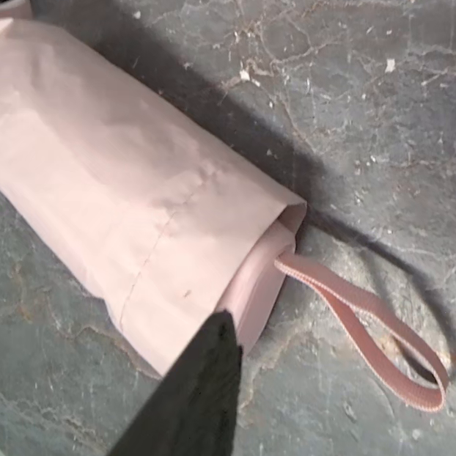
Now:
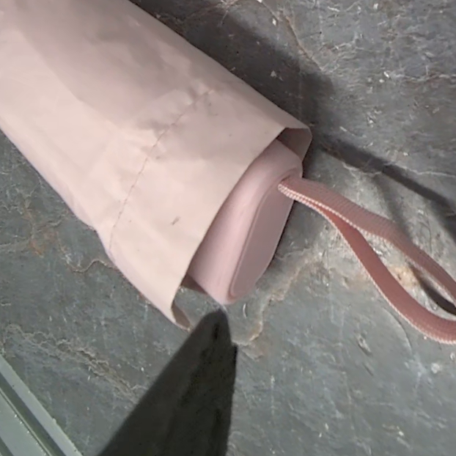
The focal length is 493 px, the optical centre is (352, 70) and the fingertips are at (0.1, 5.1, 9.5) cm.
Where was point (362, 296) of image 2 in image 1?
[349, 365]
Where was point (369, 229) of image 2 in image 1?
[356, 302]
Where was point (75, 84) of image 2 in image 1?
[91, 164]
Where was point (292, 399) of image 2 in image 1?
out of view
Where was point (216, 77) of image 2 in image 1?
[223, 158]
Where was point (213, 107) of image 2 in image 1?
[221, 187]
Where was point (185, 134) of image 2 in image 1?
[196, 212]
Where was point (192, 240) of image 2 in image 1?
[198, 313]
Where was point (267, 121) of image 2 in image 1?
[271, 200]
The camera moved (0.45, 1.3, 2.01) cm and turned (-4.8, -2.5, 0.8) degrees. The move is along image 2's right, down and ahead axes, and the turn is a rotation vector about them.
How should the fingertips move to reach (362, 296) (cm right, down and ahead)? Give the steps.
In image 1: (349, 365)
Lens distortion: small, but non-square pixels can throw off triangulation
Estimated depth: about 15.8 cm
Right of the camera: about 0.3 cm
Down from the camera: about 6.8 cm
Offset = (right, down, depth) - fingertips = (0.3, 6.8, 15.8) - (0.1, 5.1, 9.5) = (0.2, 1.7, 6.3) cm
Would the fingertips close on that exact spot? no
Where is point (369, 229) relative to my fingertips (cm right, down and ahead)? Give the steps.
In image 1: (356, 302)
Lens distortion: small, but non-square pixels can throw off triangulation
Estimated depth: about 13.9 cm
Right of the camera: about 0.5 cm
Down from the camera: about 4.2 cm
Offset = (right, down, depth) - fingertips = (0.5, 4.2, 13.9) - (0.1, 5.1, 9.5) = (0.4, -0.9, 4.4) cm
Would the fingertips close on that exact spot? no
